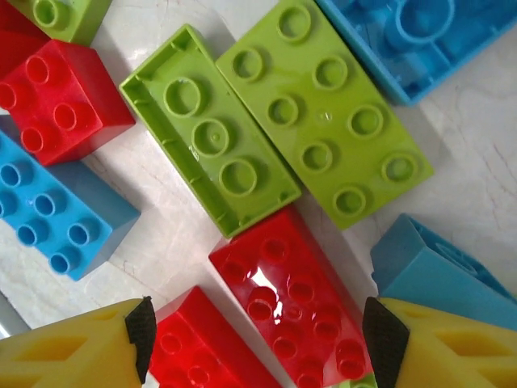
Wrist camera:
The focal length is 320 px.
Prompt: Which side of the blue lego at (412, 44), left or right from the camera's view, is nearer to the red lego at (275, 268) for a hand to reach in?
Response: left

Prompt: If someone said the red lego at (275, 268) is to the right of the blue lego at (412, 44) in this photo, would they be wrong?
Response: yes

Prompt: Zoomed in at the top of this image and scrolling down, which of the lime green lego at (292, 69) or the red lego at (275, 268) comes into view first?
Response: the lime green lego

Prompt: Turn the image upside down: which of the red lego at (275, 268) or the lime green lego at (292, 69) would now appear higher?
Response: the red lego

